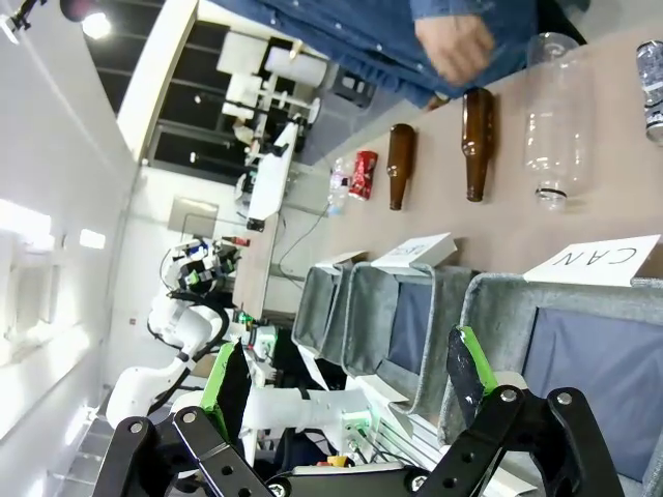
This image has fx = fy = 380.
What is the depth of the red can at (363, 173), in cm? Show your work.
Real size ≈ 11.9 cm
Edges: (359, 197), (367, 152)
Size in pixels = √((367 − 359)² + (197 − 152)²) = 46 px
Distance = focal length × real size ÷ size in pixels = 380 × 11.9 ÷ 46 = 98.3 cm
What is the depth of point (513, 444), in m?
0.088
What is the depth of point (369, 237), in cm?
92.1
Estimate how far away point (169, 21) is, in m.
3.988
